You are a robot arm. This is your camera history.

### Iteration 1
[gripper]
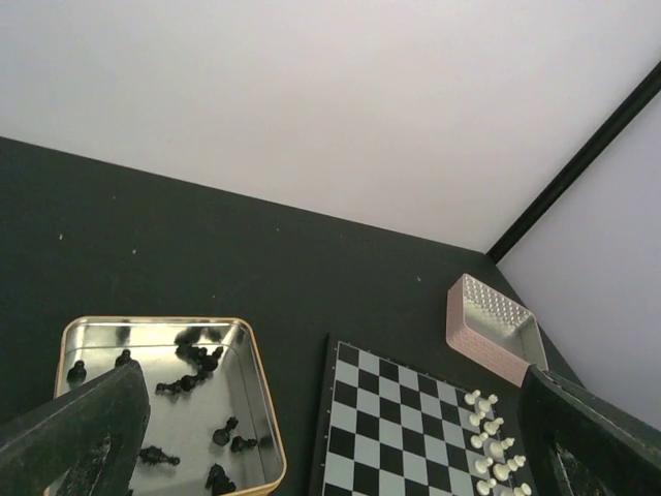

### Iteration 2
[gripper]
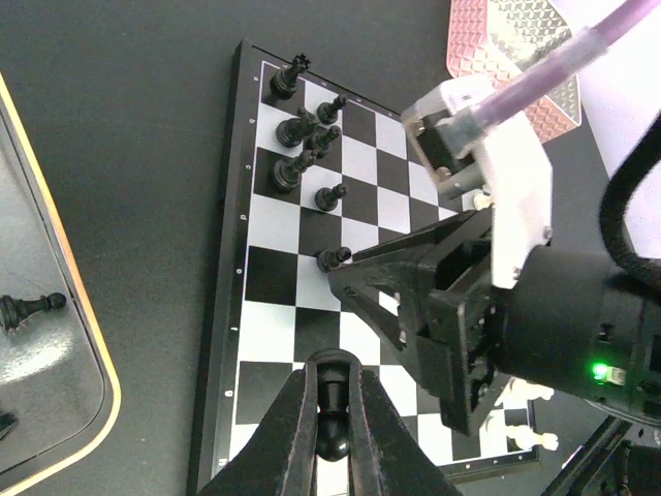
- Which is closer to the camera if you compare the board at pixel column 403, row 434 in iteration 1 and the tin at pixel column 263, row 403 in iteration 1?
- the tin
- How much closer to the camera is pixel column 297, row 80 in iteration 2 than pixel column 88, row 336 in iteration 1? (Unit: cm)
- 12.0 centimeters
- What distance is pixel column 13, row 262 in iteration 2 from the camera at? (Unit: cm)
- 17.7 centimeters
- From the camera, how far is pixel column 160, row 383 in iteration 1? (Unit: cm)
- 41.6 centimeters
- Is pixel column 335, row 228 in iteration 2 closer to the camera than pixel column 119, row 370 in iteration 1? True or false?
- false
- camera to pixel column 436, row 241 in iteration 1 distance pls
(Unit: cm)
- 103.4 centimeters
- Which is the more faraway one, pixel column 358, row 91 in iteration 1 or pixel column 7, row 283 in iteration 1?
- pixel column 358, row 91 in iteration 1
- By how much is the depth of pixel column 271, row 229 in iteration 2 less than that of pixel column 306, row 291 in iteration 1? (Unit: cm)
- 39.5 centimeters
